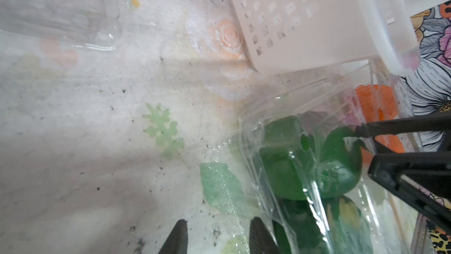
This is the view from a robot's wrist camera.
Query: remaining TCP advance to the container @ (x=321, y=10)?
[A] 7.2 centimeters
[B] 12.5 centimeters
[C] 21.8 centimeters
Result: A
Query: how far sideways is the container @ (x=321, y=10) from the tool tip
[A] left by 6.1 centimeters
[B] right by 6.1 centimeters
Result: B
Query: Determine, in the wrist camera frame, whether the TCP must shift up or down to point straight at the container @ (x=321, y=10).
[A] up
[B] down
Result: A
